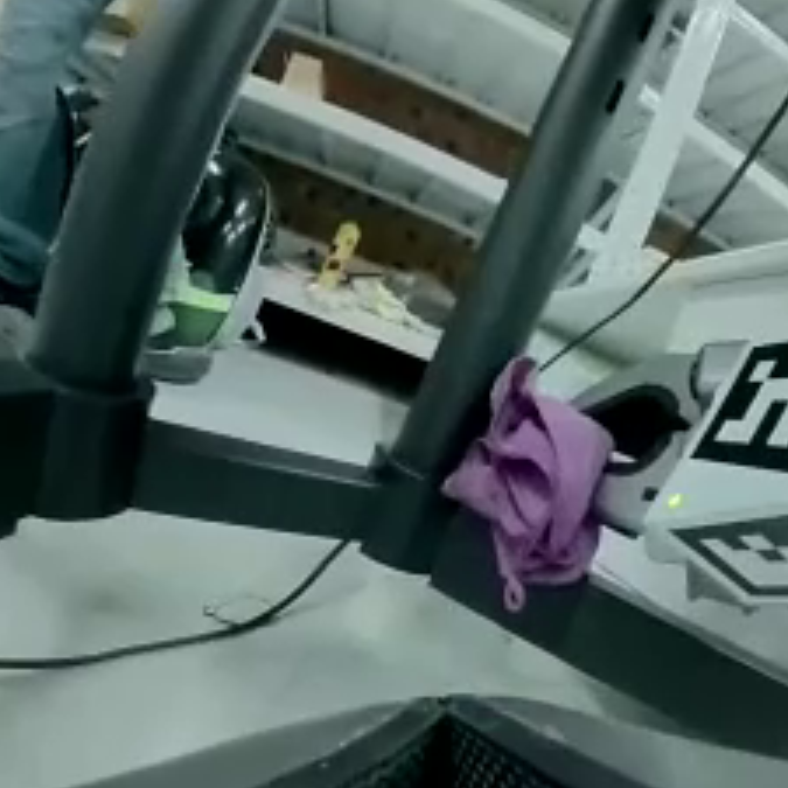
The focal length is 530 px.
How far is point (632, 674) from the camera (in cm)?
27.8
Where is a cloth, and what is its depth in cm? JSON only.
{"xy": [530, 474], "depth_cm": 24.7}
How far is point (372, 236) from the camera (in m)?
1.794
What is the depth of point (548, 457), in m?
0.243
